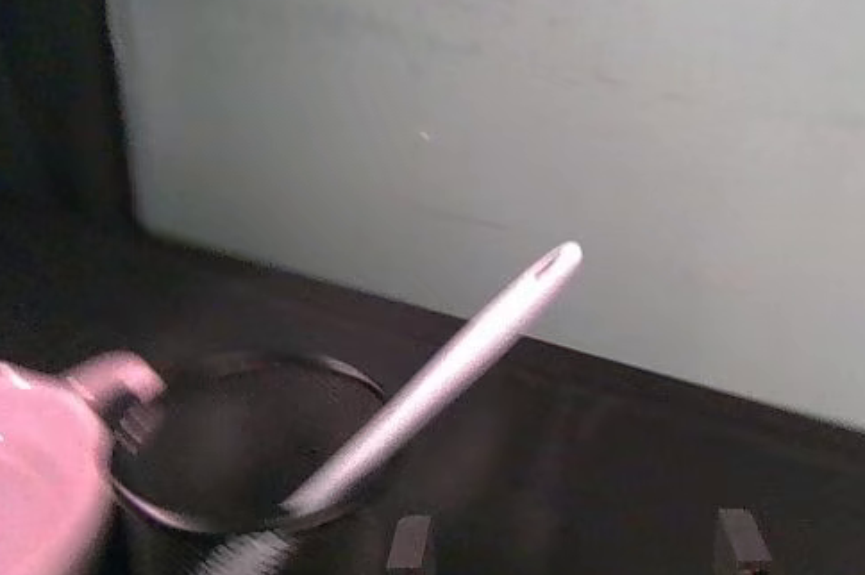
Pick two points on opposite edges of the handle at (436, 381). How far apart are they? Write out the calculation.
Real size ≈ 1.3 cm
Edge pixels: (423, 368), (453, 399)
Size in pixels = √((453 − 423)² + (399 − 368)²) = 43 px
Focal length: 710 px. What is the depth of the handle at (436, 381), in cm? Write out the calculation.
Distance = focal length × real size / size in pixels = 710 × 1.3 / 43 = 21.5 cm
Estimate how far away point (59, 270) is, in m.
0.489
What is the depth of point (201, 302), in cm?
47.5
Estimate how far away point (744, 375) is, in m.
0.792
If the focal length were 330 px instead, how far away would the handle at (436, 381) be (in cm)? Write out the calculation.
Distance = focal length × real size / size in pixels = 330 × 1.3 / 43 = 10.0 cm
